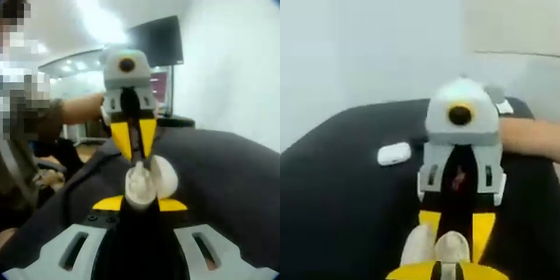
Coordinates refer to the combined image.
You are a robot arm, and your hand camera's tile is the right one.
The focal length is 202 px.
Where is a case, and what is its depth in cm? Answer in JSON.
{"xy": [394, 155], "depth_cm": 32.5}
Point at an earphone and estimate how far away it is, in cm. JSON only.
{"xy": [453, 246], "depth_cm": 14.6}
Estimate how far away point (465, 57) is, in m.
0.571
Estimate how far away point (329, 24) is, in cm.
52.1
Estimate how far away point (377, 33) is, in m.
0.555
